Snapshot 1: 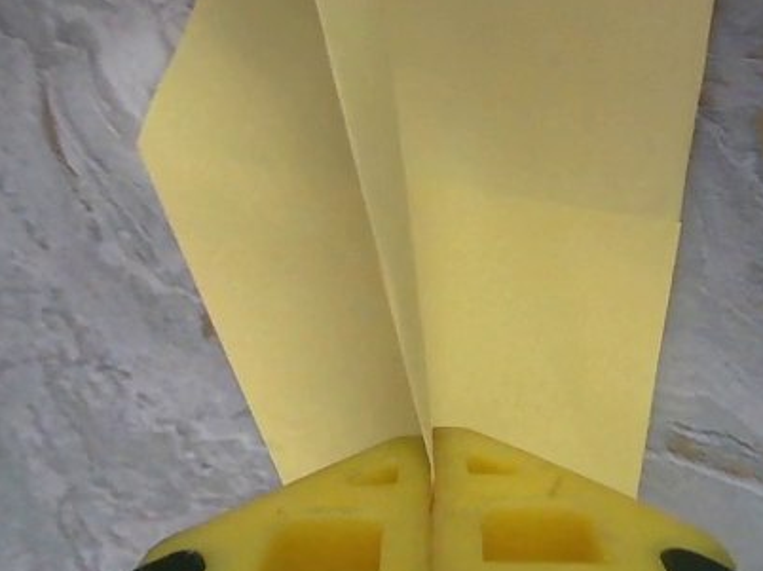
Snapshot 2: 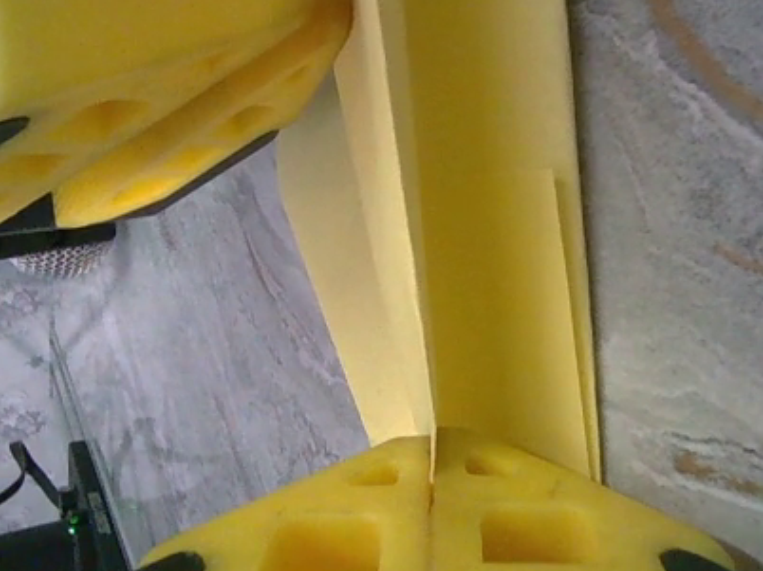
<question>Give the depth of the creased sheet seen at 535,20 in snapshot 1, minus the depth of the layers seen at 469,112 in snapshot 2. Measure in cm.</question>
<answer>3.4 cm</answer>
